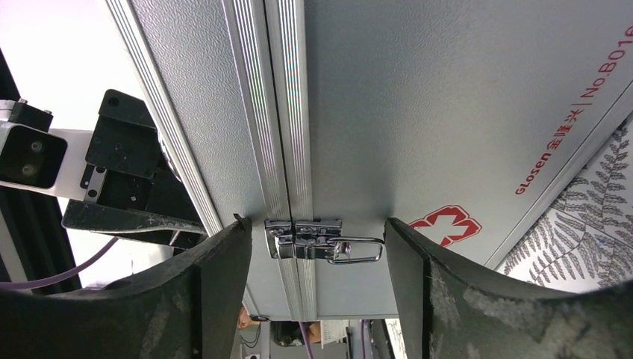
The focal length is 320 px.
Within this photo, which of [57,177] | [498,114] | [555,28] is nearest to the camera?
[555,28]

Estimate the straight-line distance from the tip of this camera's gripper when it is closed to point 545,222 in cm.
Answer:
10.9

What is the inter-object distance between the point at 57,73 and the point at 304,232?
94.3 centimetres

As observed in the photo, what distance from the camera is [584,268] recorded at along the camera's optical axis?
0.13 m

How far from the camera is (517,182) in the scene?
0.444ft

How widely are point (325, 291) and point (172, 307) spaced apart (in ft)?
0.49

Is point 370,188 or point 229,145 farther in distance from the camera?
point 370,188

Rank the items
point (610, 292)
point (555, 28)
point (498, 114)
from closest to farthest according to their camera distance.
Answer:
point (610, 292), point (555, 28), point (498, 114)

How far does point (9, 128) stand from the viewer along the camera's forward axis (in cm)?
21.9

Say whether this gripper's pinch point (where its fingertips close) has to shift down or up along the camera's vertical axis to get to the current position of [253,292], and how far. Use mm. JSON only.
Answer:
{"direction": "down", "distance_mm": 52}

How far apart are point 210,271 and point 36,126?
0.794ft

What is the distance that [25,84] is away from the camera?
79.0 cm

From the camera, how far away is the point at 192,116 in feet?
0.35

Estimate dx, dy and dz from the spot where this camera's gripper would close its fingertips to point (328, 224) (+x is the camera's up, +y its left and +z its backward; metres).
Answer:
(-0.001, -0.005, -0.002)

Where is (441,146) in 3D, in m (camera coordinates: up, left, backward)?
(0.014, -0.045, -0.119)

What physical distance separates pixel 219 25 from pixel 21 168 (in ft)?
0.79

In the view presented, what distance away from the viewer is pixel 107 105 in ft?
0.80

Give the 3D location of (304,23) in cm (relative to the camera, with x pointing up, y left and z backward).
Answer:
(4.2, 0.4, -8.4)

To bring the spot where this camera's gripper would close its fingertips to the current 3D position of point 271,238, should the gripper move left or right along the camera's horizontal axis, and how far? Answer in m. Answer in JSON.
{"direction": "left", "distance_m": 0.022}

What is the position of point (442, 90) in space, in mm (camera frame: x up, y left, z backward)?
(29, -39, -102)

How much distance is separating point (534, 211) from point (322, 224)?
0.10m

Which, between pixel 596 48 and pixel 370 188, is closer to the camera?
pixel 596 48

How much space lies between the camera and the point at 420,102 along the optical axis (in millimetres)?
105

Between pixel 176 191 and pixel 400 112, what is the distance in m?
0.23

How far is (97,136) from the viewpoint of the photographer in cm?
25.2

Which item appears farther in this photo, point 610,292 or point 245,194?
point 245,194

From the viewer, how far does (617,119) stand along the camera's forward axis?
0.365ft
